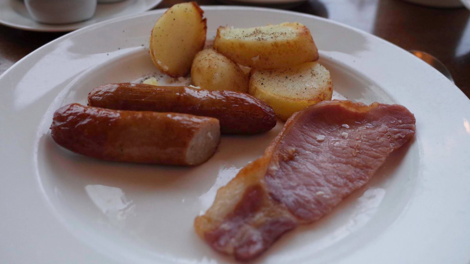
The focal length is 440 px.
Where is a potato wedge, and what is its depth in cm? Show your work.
Position in the image: (267, 46)
Opposite edges: (214, 44), (316, 47)
Apparent size = √((316 - 214)² + (47 - 44)²) = 102 px
True size ≈ 6.3 cm
Depth = focal length × true size / apparent size = 440 × 6.3 / 102 = 27.2 cm
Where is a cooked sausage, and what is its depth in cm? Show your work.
Position in the image: (190, 102)
Opposite edges: (92, 91), (274, 116)
Apparent size = √((274 - 92)² + (116 - 91)²) = 184 px
True size ≈ 9.9 cm
Depth = focal length × true size / apparent size = 440 × 9.9 / 184 = 23.7 cm
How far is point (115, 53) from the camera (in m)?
0.29
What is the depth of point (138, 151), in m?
0.22
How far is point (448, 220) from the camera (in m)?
0.20
